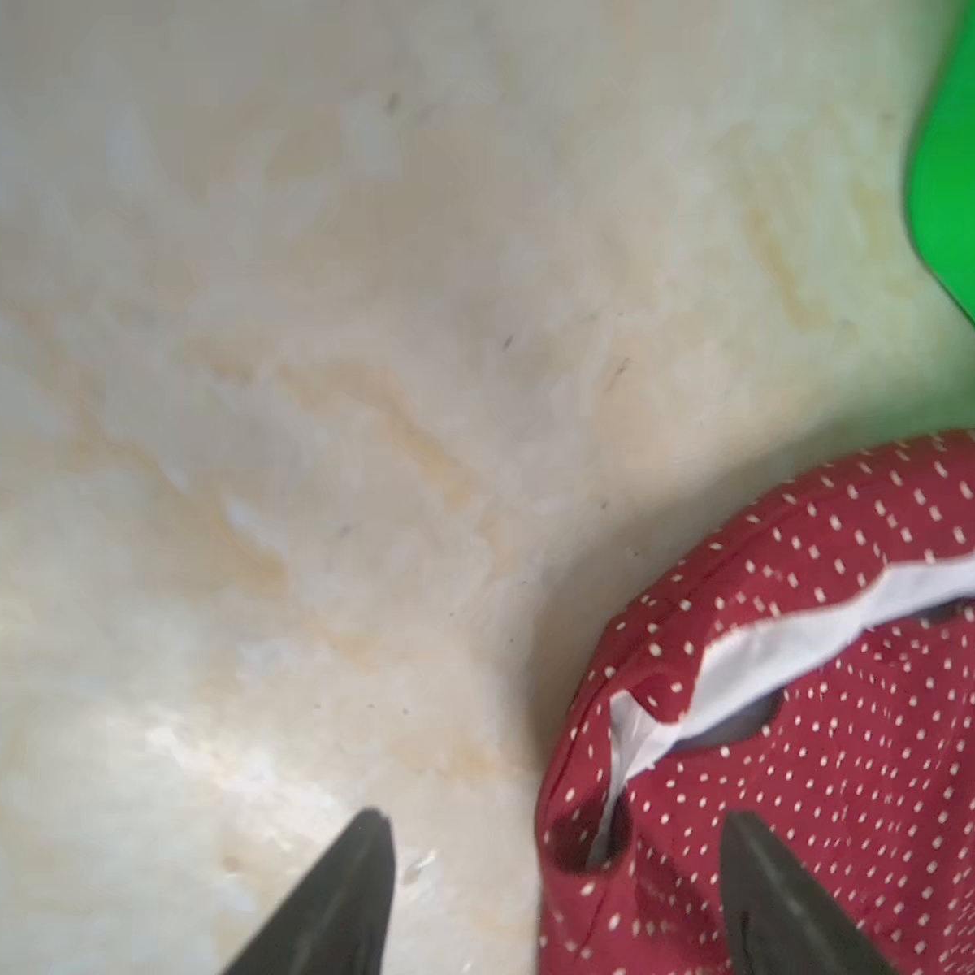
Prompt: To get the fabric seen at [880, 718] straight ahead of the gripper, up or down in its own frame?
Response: Down

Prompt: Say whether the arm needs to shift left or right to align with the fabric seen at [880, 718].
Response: Right

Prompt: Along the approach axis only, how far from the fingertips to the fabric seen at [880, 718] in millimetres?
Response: 99 mm

